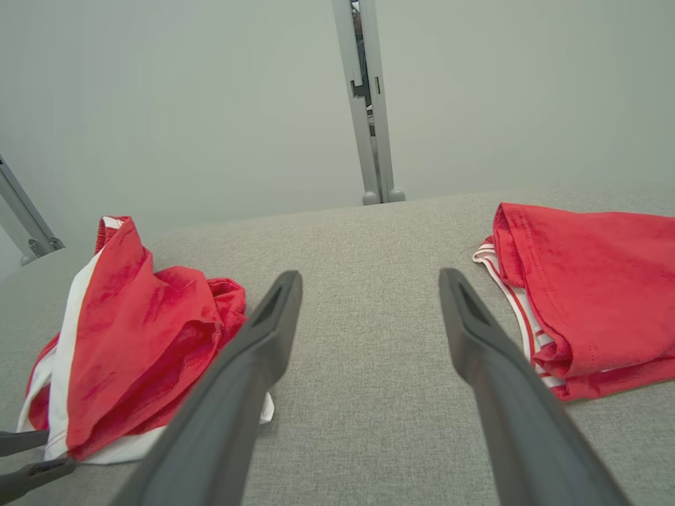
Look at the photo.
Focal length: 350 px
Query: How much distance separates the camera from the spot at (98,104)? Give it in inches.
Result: 33.7 inches from the camera.
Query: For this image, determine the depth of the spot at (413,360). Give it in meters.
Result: Estimated at 0.263 meters.
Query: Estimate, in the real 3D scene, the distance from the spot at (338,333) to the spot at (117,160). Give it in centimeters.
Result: I get 91.3 centimeters.
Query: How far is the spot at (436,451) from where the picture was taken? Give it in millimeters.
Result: About 211 millimeters.
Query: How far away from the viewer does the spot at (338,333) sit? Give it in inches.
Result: It's 11.7 inches away.
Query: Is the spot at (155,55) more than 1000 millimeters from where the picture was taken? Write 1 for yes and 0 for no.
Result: 0
